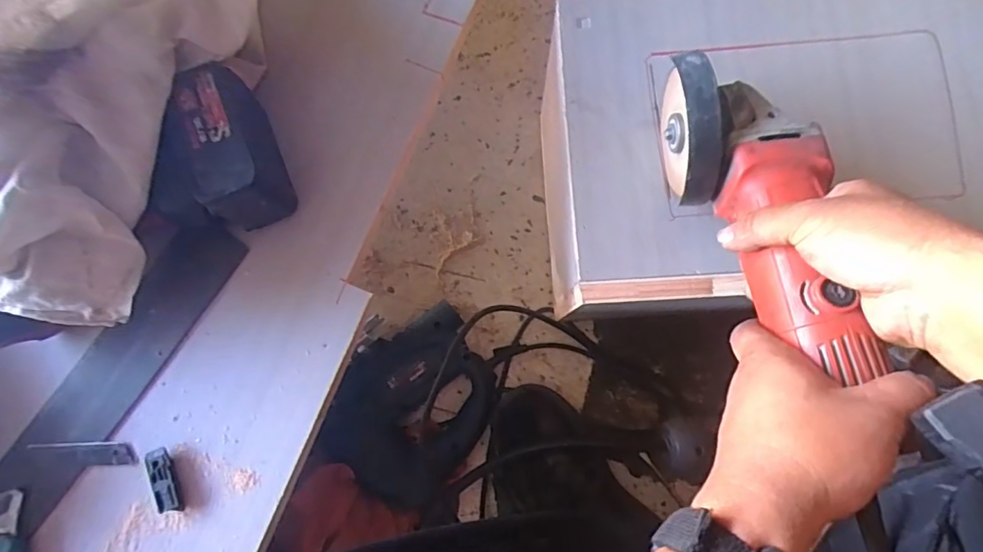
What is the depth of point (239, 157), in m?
0.373
